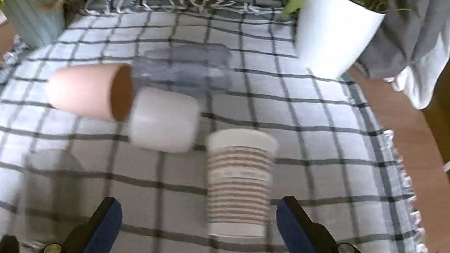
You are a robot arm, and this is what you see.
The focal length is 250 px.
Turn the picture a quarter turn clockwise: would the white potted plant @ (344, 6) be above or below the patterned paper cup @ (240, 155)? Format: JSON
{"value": "below"}
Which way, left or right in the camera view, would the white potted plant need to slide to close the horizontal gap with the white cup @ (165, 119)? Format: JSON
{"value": "left"}
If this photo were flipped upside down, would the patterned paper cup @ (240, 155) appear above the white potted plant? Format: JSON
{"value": "yes"}
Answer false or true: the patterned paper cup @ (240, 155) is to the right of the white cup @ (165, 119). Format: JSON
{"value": "true"}
